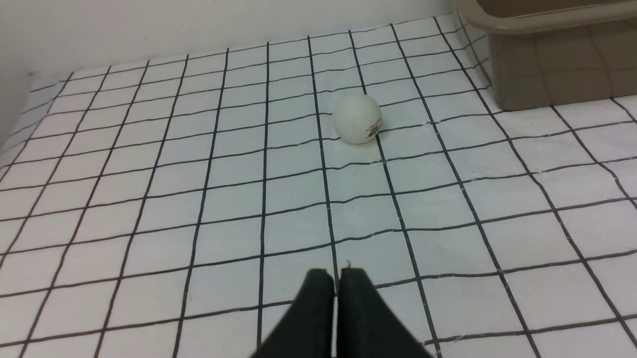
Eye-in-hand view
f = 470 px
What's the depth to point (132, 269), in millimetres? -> around 321 millimetres
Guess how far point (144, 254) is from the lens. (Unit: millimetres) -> around 329 millimetres
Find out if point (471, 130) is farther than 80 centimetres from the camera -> no
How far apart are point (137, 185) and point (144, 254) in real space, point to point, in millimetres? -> around 82 millimetres
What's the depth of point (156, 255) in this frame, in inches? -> around 12.9 inches
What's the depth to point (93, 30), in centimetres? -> around 54.9 centimetres
